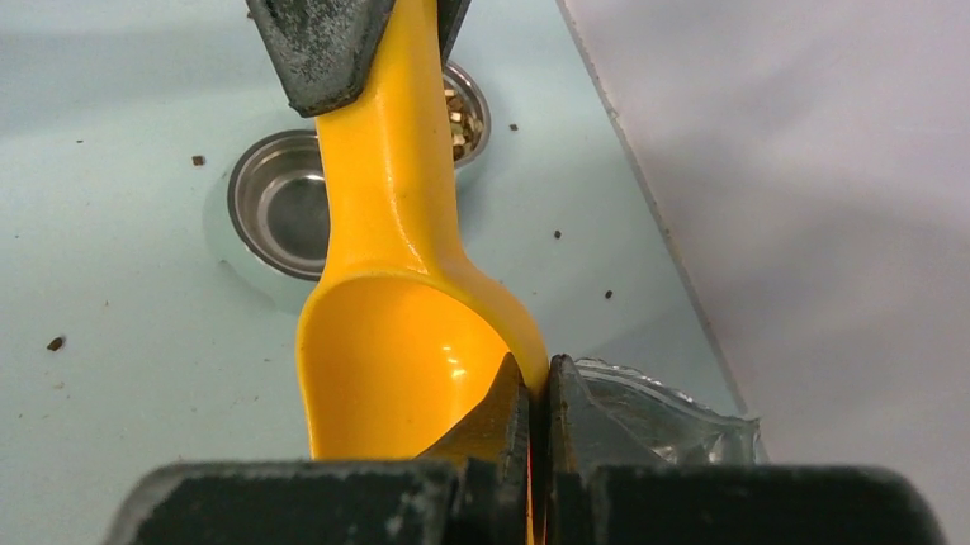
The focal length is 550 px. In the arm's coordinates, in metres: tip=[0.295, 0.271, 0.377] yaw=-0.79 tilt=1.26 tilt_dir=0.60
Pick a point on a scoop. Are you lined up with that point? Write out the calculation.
Scoop: pixel (412, 325)
Where the gripper would land if lowered straight down: (333, 447)
Gap right in the image ≈ -0.037 m, ignoring height (the point only appears right of the landing spot because of the viewpoint)
Gap up in the image ≈ 0.005 m
Image right, in the arm's axes = (cos(yaw), sin(yaw)) = (cos(-0.79), sin(-0.79)) = (0.704, -0.710)
Image up, in the arm's axes = (-sin(yaw), cos(yaw)) = (0.710, 0.704)
Move = gap right × image right + gap up × image up = -0.037 × (0.704, -0.710) + 0.005 × (0.710, 0.704) = (-0.022, 0.030) m
Target = tip + move = (0.295, 0.271) + (-0.022, 0.030) = (0.273, 0.301) m
Distance to move = √((-0.022)² + 0.030²) = 0.037 m
Lined up (within 0.02 m)? 0.037 ≥ 0.02, so no
